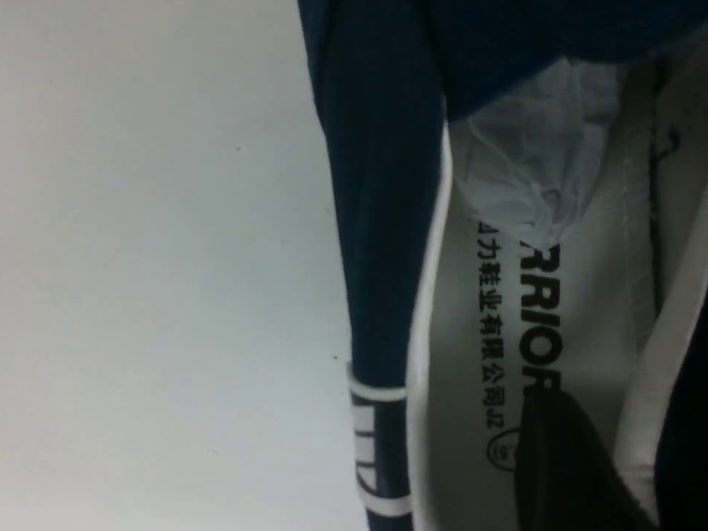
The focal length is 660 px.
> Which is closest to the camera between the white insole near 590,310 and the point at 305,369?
The white insole near 590,310
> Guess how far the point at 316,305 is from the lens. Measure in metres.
0.166 m
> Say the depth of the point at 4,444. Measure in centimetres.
18.4 cm
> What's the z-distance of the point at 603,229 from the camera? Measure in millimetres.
143 mm
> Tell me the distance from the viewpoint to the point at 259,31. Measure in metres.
0.150 m
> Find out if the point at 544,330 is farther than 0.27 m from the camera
No
